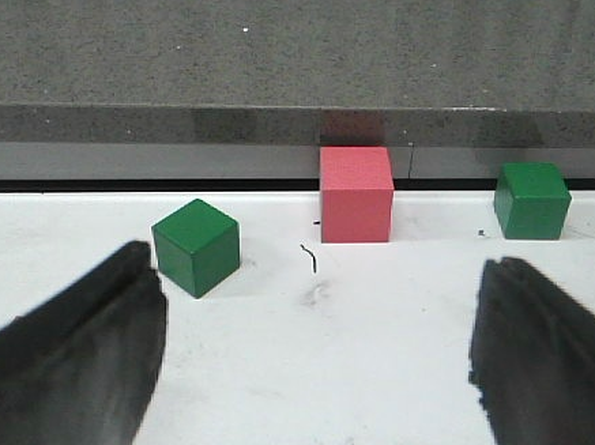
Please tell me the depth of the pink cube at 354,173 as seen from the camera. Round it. ~56cm
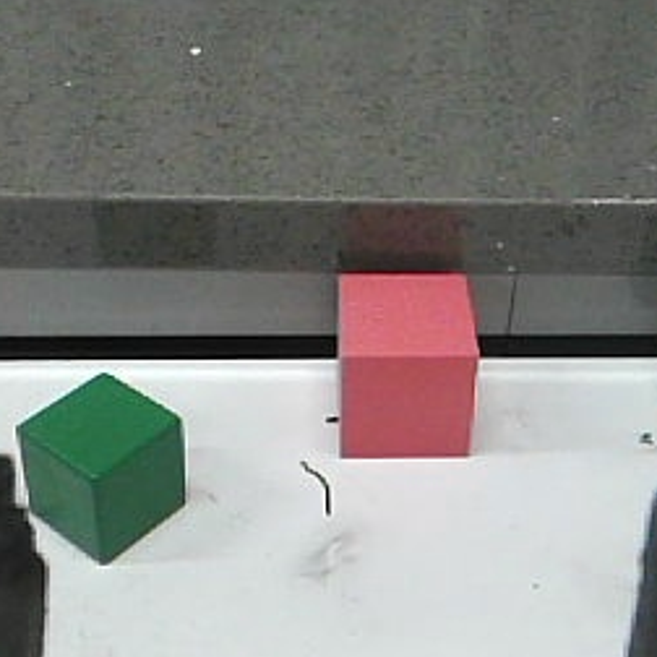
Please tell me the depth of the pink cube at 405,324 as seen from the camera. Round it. ~56cm
